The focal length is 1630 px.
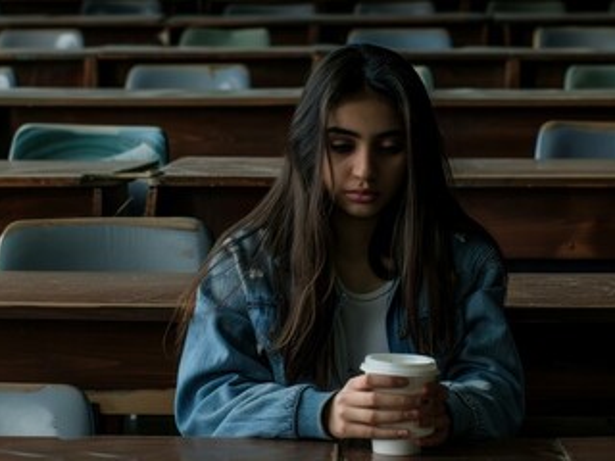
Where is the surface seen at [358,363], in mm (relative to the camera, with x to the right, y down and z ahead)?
(64, 168, 2040)

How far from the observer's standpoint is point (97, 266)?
2.93 metres

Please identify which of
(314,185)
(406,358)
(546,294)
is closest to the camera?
(406,358)

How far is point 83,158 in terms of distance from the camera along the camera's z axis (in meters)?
4.32

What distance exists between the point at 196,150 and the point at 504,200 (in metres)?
1.51

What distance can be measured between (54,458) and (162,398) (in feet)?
2.92

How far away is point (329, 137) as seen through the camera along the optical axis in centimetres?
198

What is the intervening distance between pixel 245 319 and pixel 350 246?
0.56 feet

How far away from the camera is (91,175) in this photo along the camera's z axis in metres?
3.58

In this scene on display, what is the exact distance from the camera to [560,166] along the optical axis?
3.81 m

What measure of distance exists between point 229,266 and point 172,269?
2.96ft

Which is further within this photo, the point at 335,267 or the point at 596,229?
the point at 596,229

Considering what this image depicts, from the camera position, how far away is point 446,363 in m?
2.01

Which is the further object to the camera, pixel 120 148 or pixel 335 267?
pixel 120 148

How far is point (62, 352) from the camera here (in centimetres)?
253

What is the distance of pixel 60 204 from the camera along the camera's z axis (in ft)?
12.1

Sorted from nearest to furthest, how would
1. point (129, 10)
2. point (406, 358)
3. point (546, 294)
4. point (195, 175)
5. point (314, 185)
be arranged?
point (406, 358), point (314, 185), point (546, 294), point (195, 175), point (129, 10)

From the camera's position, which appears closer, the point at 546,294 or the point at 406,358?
the point at 406,358

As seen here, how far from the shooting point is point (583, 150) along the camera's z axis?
4322 mm

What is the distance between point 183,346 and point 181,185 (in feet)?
5.00

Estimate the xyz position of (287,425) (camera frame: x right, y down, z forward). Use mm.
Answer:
(-22, 213, 1776)

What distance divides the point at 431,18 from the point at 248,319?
252 inches

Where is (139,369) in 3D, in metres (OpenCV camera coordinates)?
(-0.26, 0.22, 2.53)
